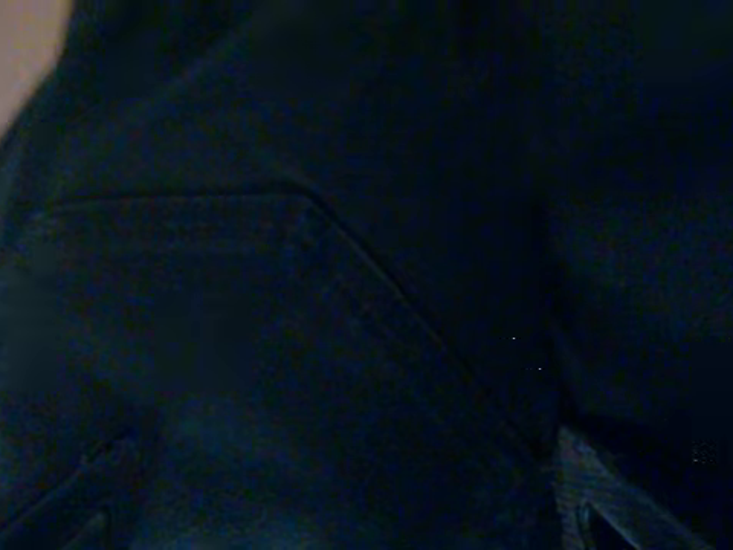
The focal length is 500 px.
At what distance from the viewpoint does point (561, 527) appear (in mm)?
92

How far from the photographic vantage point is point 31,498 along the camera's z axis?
0.064 m

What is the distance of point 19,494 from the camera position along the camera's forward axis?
0.065m

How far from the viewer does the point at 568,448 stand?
9.0 cm

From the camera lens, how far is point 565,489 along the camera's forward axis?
0.091m

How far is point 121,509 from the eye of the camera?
8.6 centimetres

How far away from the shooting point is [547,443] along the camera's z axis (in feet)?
0.318
